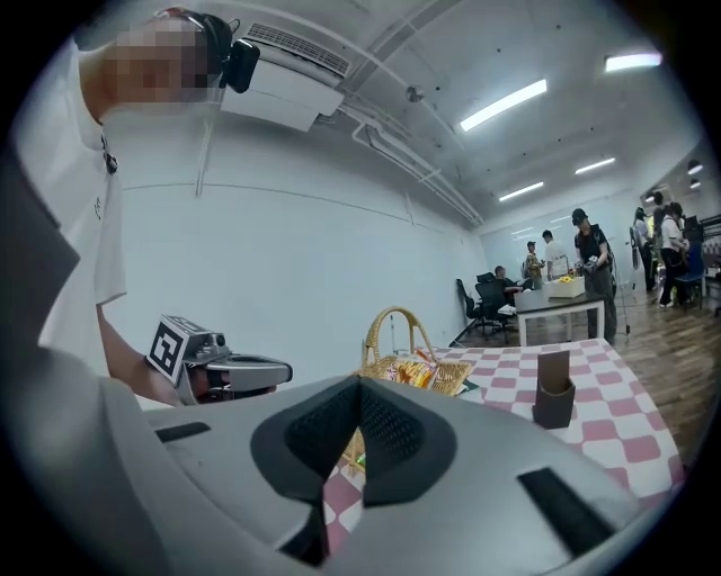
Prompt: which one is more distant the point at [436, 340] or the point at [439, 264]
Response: The point at [439, 264]

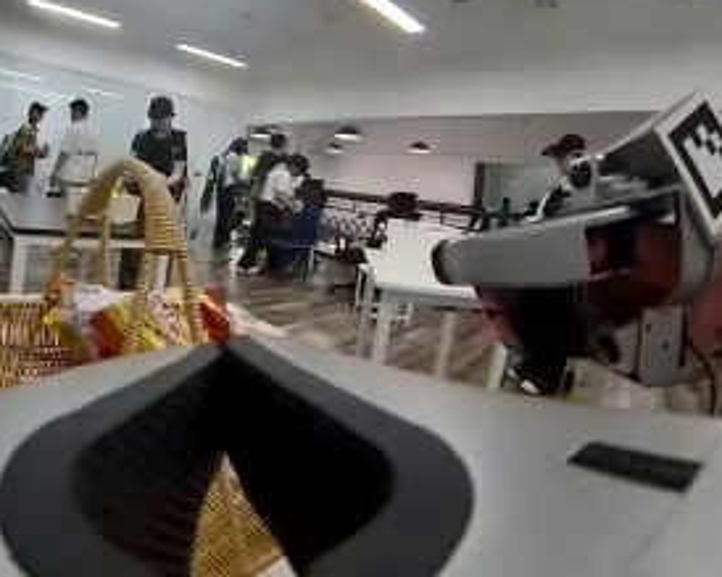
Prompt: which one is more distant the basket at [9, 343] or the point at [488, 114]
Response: The point at [488, 114]

